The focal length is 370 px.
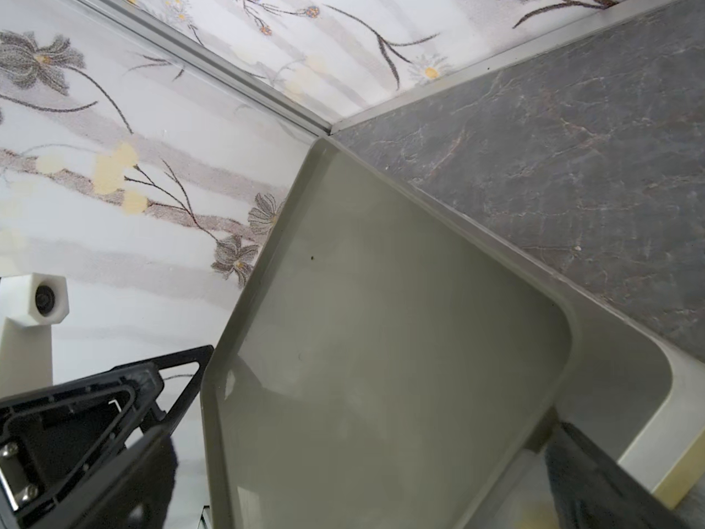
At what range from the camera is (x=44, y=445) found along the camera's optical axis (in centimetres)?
18.7

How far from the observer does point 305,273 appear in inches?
8.83

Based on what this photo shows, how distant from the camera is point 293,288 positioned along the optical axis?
9.11 inches

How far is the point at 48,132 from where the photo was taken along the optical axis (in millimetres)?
562

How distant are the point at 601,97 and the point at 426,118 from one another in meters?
0.226

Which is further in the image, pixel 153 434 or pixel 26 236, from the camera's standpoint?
pixel 26 236

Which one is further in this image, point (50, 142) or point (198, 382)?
point (50, 142)

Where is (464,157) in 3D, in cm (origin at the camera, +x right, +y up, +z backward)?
(13.1, 11.7, -42.8)

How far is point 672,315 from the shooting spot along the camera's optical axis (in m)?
0.247

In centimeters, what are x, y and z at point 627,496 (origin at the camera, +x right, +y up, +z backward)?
(5.1, -4.0, -7.1)

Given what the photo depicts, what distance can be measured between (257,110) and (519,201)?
1.815 ft

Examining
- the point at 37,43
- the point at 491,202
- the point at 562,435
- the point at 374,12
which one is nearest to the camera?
the point at 562,435

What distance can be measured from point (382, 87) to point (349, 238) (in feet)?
1.563

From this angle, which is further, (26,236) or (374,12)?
(26,236)

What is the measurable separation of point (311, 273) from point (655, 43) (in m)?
0.327

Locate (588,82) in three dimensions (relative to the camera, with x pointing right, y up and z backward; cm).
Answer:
(21.4, 15.4, -32.8)

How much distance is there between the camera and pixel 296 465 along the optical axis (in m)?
0.177

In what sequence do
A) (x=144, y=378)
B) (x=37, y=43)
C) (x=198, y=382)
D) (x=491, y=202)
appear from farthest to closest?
1. (x=37, y=43)
2. (x=491, y=202)
3. (x=198, y=382)
4. (x=144, y=378)

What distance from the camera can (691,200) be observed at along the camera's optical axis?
0.251 metres

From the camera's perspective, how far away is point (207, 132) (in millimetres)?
678

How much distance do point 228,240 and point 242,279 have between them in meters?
0.076

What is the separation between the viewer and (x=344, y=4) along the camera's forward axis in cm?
46.0

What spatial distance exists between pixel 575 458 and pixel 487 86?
0.426m
